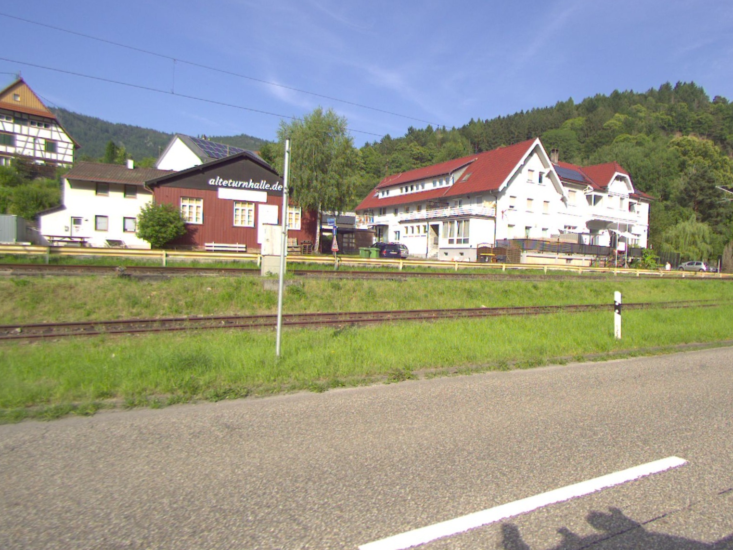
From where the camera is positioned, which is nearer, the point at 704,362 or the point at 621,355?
the point at 704,362

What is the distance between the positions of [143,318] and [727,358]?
1208cm

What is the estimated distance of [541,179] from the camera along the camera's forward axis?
1819 inches

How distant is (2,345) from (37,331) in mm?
778

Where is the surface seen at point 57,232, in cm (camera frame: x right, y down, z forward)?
(-2223, -296, 3587)

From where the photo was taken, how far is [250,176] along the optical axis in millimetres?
38863

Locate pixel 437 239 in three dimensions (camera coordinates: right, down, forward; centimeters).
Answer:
(699, -339, 4597)

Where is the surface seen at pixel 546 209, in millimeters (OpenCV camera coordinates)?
(18205, -6342, 46669)

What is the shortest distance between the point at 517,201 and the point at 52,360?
141 feet

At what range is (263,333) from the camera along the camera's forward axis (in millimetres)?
9595

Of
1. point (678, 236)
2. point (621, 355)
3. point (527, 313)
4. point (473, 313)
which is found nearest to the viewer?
point (621, 355)

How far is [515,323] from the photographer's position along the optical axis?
11.4 m

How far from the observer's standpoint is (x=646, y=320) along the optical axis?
12.3 metres

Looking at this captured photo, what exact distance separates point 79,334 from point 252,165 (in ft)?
104

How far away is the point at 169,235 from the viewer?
3608cm

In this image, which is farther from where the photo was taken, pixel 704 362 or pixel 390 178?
pixel 390 178

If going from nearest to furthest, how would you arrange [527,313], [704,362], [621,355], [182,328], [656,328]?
[704,362] < [621,355] < [182,328] < [656,328] < [527,313]

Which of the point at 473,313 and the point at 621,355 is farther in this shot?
the point at 473,313

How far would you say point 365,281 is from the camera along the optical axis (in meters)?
16.6

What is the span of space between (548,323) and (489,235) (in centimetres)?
3269

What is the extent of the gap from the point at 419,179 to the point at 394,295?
41.0 meters

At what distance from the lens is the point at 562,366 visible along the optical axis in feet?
25.1

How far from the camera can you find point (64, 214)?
39153 millimetres
